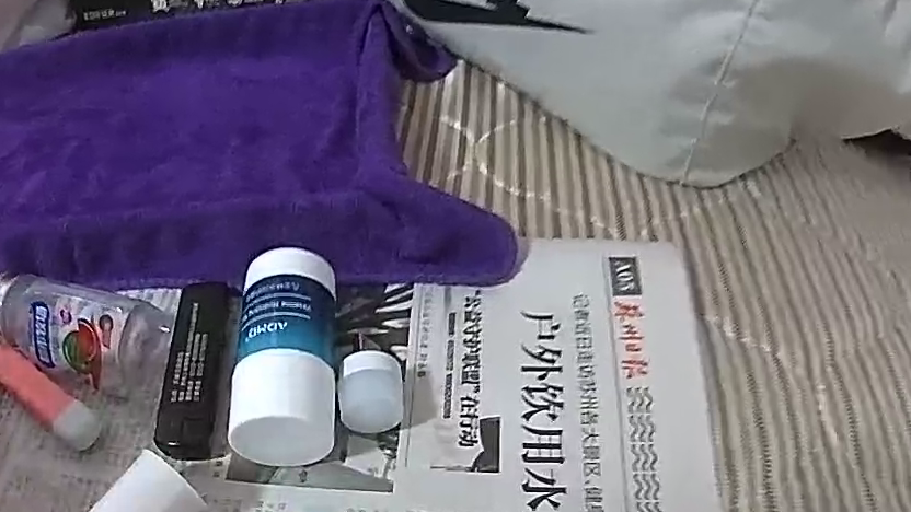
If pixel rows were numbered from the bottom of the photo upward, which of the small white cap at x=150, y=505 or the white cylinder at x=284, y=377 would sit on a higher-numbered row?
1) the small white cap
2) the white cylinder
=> 2) the white cylinder
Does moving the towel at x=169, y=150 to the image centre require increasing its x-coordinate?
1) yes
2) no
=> 1) yes
